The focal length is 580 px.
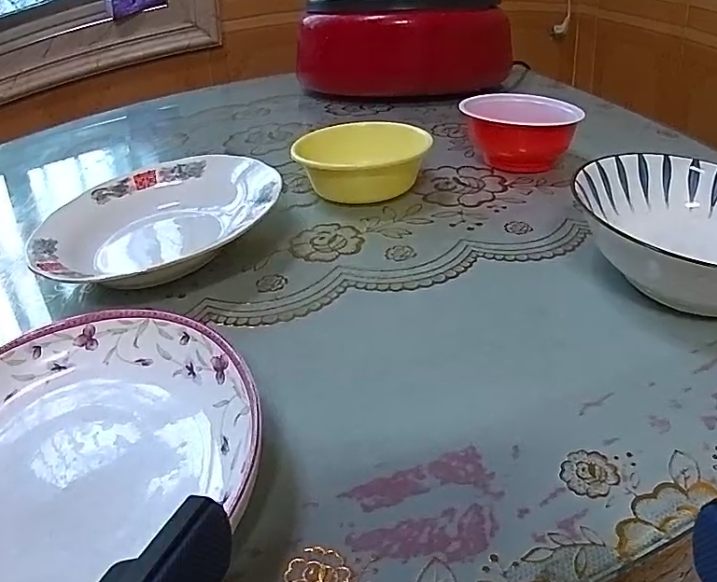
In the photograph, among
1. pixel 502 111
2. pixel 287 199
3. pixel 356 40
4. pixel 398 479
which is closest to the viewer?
pixel 398 479

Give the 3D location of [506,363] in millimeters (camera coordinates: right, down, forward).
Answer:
(77, 38, 291)

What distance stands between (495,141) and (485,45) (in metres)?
0.32

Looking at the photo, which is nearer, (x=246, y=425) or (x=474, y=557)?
(x=474, y=557)

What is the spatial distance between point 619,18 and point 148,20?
4.507ft

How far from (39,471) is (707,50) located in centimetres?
160.8

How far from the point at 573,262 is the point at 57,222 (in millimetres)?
399

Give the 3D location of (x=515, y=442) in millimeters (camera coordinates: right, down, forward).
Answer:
(70, 69, 245)

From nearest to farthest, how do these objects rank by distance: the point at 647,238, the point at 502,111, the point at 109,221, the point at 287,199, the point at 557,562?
the point at 557,562 < the point at 647,238 < the point at 109,221 < the point at 287,199 < the point at 502,111

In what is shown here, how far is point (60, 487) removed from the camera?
0.763ft

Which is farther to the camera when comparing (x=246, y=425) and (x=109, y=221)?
(x=109, y=221)

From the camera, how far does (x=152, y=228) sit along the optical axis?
1.461 ft

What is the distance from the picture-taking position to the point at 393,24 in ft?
2.26

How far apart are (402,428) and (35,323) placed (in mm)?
277

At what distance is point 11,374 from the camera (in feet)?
0.95

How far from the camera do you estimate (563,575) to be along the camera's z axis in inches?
7.29

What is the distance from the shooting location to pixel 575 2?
165.9 centimetres

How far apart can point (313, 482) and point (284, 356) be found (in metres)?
0.09

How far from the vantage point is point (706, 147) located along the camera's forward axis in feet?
1.91

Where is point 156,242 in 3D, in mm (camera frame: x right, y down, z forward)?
(-158, -38, 426)

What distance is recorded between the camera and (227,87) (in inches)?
36.41

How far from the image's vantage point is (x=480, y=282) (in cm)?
35.7
